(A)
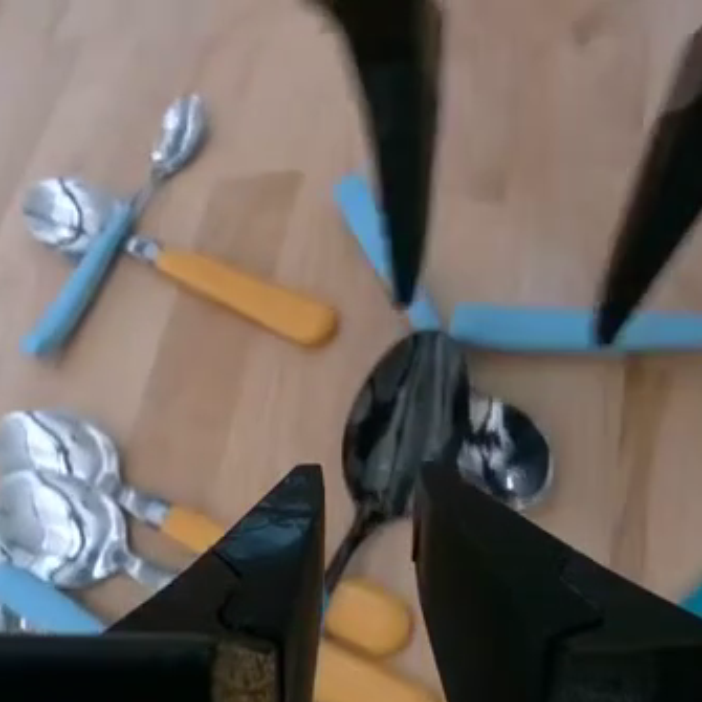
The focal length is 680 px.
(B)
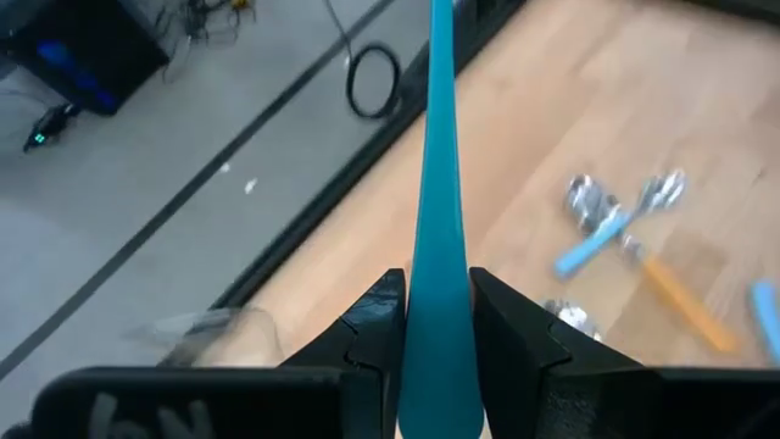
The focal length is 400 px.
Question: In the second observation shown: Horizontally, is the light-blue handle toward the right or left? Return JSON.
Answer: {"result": "right"}

